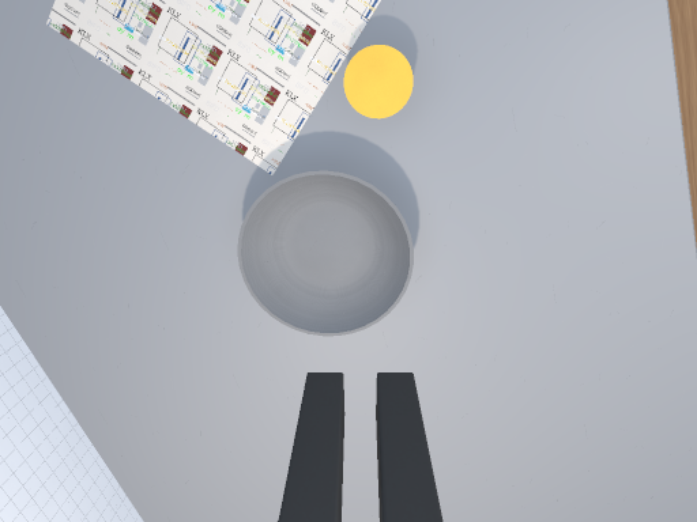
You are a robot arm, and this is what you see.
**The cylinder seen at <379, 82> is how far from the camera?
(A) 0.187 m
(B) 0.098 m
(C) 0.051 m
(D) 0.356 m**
(D)

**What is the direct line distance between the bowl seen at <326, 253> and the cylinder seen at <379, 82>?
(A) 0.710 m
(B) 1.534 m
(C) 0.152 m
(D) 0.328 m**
(C)

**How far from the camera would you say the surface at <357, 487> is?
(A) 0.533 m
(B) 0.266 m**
(A)

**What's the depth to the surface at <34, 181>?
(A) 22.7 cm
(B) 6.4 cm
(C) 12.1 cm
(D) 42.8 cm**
(D)

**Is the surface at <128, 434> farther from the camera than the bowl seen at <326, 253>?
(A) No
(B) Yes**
(B)

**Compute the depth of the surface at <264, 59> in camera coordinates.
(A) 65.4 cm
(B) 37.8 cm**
(B)

